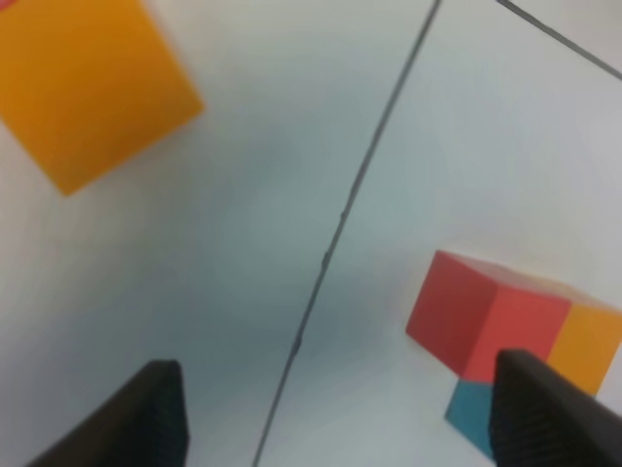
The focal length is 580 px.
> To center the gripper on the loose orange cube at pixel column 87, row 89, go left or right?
Left, no doubt.
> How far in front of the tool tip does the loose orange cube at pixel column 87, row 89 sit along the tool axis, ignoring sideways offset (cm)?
3.9cm in the pointing direction.
